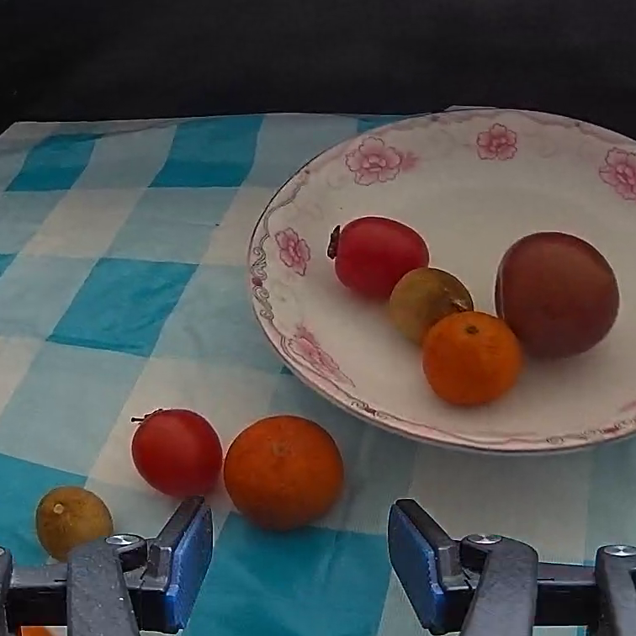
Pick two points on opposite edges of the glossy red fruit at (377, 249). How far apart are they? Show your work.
Real size ≈ 3.2 cm
Edge pixels: (341, 281), (406, 225)
Size in pixels = √((406 - 341)² + (281 - 225)²) = 86 px
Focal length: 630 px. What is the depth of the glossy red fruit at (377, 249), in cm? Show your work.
Distance from the camera = focal length · real size / size in pixels = 630 · 3.2 / 86 = 23.4 cm
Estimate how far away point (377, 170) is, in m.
0.270
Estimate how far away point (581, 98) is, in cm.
27.9
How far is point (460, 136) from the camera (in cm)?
27.0
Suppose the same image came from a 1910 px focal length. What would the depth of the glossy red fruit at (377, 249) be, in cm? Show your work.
Distance from the camera = focal length · real size / size in pixels = 1910 · 3.2 / 86 = 71.1 cm
